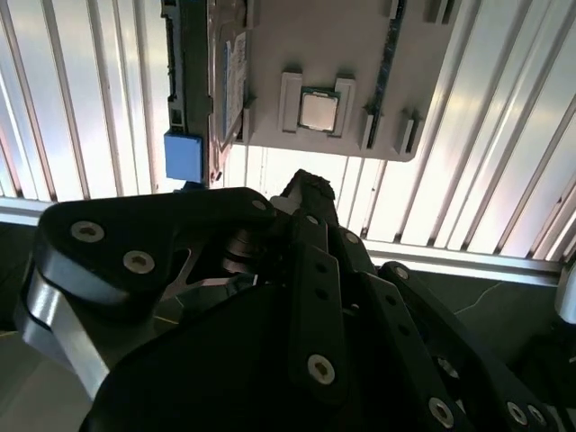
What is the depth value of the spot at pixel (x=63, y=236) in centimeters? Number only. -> 7.1
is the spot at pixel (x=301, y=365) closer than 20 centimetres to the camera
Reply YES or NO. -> YES.
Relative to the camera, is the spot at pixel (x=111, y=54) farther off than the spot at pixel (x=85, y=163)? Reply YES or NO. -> NO.
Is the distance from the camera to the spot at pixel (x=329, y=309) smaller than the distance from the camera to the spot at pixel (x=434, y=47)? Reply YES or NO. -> YES.
